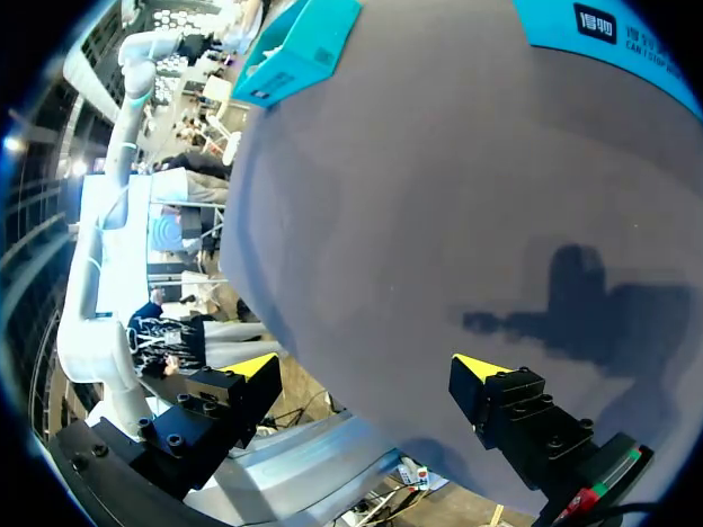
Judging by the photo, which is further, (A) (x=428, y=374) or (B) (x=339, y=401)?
(B) (x=339, y=401)

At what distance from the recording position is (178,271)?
415.8cm

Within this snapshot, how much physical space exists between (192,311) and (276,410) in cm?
255.1

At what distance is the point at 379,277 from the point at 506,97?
0.30 metres

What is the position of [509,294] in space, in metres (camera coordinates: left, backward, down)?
(-0.164, -0.206, 0.031)

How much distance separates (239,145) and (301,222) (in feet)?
2.13

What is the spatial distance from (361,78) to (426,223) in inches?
12.75

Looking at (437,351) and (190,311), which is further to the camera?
(190,311)

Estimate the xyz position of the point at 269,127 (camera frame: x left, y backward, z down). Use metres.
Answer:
(0.254, -0.608, -0.414)

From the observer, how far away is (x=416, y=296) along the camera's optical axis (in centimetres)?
28.7

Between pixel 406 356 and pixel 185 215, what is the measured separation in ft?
9.21

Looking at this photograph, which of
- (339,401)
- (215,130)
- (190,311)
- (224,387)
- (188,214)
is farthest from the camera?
(215,130)

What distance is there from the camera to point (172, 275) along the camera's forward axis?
4075 millimetres

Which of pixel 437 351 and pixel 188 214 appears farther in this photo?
pixel 188 214

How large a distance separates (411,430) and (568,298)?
28.1 cm

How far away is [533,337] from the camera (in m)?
0.18

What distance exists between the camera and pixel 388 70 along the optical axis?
307 mm

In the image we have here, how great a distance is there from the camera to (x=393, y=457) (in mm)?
607

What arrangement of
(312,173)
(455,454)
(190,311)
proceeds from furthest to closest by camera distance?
(190,311), (312,173), (455,454)

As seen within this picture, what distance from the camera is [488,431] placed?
6.0cm

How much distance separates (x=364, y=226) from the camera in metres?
0.35

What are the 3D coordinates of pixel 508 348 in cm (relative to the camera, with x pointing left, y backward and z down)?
(-16.8, -20.3, 9.1)

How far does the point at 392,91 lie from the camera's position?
0.995ft
